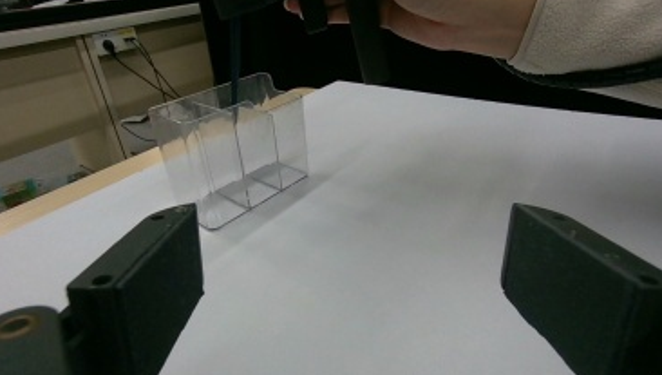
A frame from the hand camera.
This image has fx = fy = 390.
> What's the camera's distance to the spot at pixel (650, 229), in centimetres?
Roughly 31.3 centimetres
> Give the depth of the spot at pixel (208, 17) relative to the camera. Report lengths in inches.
Roughly 54.0 inches
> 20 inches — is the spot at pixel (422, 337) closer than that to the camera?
Yes
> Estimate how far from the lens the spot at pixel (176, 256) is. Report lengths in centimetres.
Roughly 8.4 centimetres
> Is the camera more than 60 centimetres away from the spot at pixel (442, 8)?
No
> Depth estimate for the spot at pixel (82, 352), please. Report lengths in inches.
Roughly 2.5 inches
